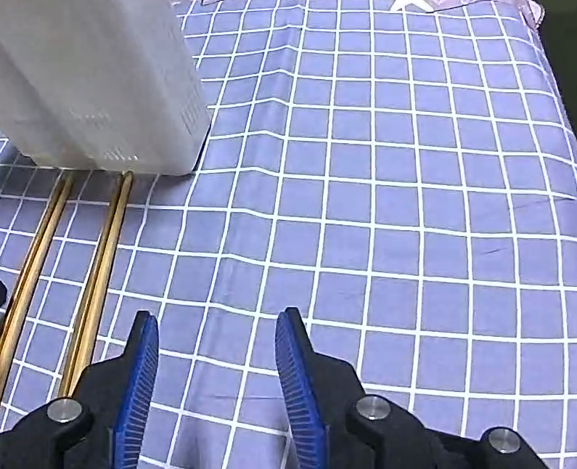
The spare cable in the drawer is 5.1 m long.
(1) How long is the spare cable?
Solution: The spare cable is 5.1 m long.
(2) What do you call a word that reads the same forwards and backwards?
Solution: It is called a palindrome.
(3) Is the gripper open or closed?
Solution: The gripper is open.
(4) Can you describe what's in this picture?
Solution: A gripper with black and blue fingers is over a purplish-blue cloth with a white grid pattern, with a pale grey object and some thin golden-brown sticks or rails on the left.
(5) Of pixel [168, 235] and pixel [439, 427], which is a longer way from the camera?
Solution: In this photo, of pixel [168, 235] and pixel [439, 427], the more distant one is pixel [168, 235].
(6) What distance separates the spot @ [63, 59] from the camera?
Solution: The distance from the camera to the spot @ [63, 59] is 178 millimetres.
